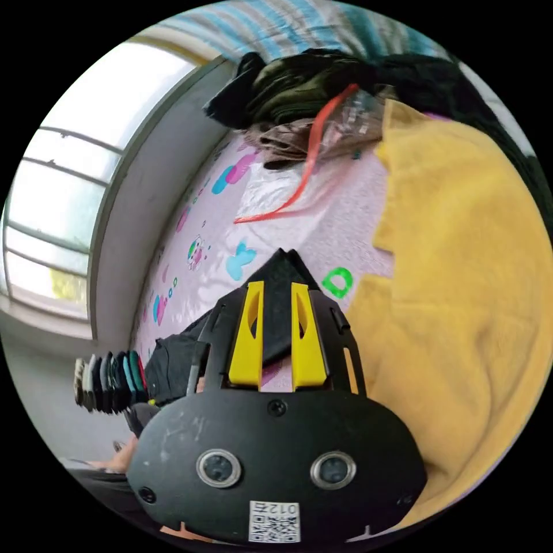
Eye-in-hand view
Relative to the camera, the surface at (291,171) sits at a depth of 35.8 centimeters.
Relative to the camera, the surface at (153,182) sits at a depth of 75.2 centimeters.
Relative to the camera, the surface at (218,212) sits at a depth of 53.8 centimeters.
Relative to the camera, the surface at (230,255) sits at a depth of 42.7 centimeters.
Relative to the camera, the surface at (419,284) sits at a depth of 11.9 centimeters.
